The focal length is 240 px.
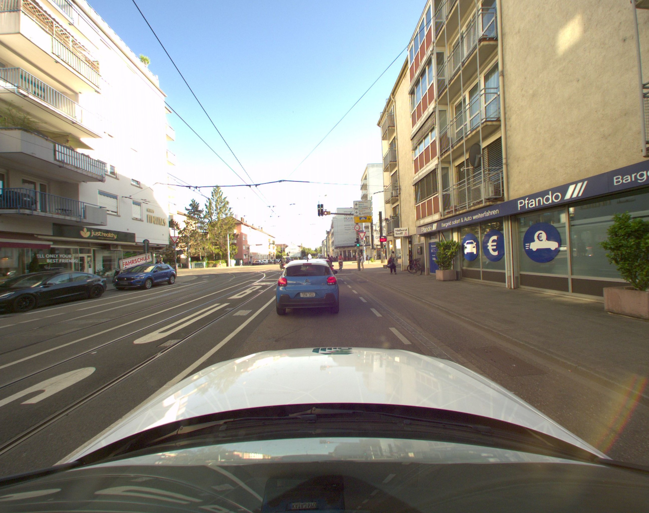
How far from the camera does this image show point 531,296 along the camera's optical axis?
6740 millimetres

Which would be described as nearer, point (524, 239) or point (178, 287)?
point (524, 239)

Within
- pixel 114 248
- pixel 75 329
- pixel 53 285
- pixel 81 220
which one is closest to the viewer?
pixel 75 329

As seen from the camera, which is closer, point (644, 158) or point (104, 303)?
point (644, 158)

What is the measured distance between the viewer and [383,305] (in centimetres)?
749

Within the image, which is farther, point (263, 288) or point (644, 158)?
point (263, 288)

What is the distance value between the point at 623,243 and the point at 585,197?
1.70 meters

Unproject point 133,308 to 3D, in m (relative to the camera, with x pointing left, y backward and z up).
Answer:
(6.64, -8.26, -1.78)

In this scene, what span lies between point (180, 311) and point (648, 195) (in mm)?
11547

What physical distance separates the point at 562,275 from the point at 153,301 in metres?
13.5

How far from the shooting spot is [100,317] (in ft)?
22.9

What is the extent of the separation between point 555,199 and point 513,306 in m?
2.96

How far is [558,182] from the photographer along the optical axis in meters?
6.57

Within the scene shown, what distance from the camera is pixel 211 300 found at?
930 centimetres

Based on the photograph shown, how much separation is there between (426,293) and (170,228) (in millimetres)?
26997

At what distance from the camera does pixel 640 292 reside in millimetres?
4309

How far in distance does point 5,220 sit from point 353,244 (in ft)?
219

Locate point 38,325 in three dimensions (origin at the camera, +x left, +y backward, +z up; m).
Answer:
(7.70, -6.44, -1.83)

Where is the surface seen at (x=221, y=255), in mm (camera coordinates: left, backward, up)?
(29317, -66423, -148)

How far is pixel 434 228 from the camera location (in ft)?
41.3

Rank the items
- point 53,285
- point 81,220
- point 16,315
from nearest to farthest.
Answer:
point 16,315 → point 53,285 → point 81,220

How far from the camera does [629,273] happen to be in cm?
456

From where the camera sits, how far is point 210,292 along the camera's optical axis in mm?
11549
